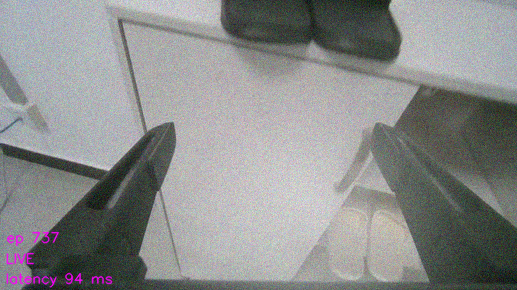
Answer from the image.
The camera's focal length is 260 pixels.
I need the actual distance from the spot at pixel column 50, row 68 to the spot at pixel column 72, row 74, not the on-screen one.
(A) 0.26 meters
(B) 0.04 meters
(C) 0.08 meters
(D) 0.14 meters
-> B
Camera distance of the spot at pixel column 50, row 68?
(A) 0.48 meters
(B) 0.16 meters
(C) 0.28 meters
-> A
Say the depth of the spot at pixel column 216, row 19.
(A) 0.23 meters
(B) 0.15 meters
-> A
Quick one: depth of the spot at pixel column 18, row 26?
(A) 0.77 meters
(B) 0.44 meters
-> B
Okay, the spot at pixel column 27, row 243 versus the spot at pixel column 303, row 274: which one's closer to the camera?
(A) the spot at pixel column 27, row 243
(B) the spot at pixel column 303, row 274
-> B
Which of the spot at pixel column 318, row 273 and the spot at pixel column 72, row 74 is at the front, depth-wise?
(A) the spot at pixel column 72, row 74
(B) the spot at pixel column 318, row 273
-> A
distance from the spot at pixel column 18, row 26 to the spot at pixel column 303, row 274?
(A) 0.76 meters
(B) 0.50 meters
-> A
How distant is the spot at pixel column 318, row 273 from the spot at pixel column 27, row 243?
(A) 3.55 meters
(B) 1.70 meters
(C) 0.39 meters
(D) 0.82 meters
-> D
